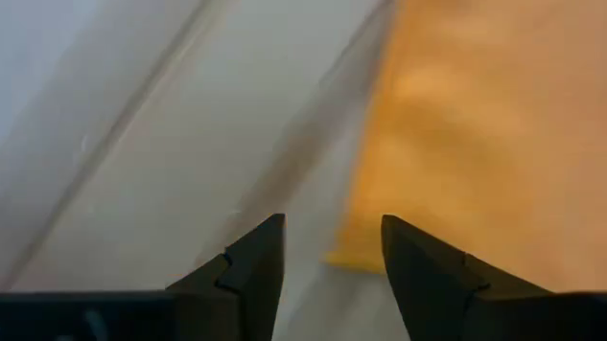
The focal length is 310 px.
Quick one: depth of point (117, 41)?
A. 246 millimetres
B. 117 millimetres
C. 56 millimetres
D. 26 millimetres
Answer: B. 117 millimetres
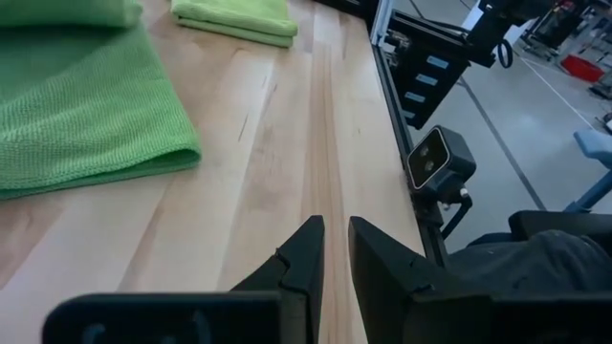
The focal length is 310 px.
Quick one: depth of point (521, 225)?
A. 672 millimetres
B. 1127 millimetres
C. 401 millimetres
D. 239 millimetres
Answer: A. 672 millimetres
